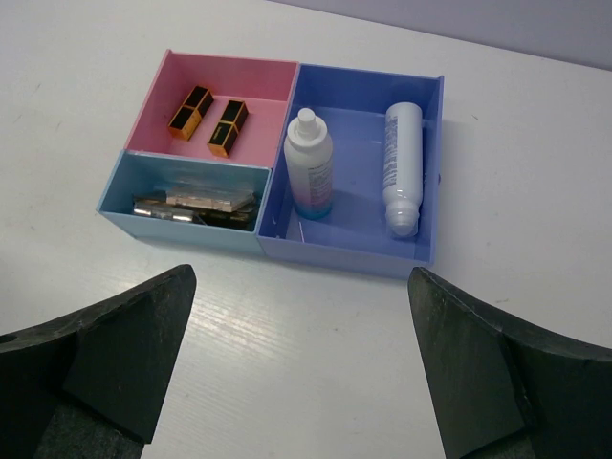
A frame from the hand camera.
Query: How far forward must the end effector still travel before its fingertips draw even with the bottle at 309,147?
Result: Around 17.0 centimeters to go.
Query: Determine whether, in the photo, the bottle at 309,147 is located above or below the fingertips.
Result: The bottle at 309,147 appears above the fingertips in the photo.
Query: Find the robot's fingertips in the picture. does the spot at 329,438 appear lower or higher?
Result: The spot at 329,438 is lower in the picture.
